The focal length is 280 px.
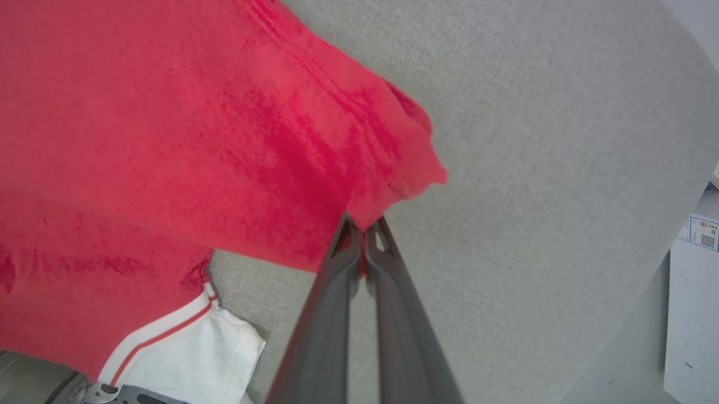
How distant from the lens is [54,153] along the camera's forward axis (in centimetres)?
15.8

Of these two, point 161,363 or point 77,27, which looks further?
point 161,363

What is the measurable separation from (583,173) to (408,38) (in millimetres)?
170

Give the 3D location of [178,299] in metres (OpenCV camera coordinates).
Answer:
(-0.122, 0.069, 0.185)

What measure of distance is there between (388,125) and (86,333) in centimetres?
25.4

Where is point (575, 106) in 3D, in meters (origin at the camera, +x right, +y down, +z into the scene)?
(0.162, -0.069, 0.200)

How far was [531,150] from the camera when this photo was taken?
199mm

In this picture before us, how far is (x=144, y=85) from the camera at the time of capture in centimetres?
15.7

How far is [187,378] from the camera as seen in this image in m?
0.20

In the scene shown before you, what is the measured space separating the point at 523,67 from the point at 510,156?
2.43 inches

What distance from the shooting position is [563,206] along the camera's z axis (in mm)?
213

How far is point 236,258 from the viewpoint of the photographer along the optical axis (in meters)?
0.19

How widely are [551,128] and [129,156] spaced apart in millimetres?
284

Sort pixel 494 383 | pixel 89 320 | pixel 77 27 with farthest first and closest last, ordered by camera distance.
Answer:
pixel 494 383 > pixel 89 320 > pixel 77 27

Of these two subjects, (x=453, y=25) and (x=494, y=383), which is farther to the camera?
(x=494, y=383)

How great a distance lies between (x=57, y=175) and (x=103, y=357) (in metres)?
0.13

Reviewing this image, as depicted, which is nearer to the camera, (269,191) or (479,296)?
(269,191)

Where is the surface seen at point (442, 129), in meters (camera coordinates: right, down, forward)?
(0.058, -0.047, 0.186)

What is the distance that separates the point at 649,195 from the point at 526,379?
0.20m

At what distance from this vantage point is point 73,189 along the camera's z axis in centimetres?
16.3

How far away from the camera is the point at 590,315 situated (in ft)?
0.80

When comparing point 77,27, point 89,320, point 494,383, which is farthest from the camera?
point 494,383

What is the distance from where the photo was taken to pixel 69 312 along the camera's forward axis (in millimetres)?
181
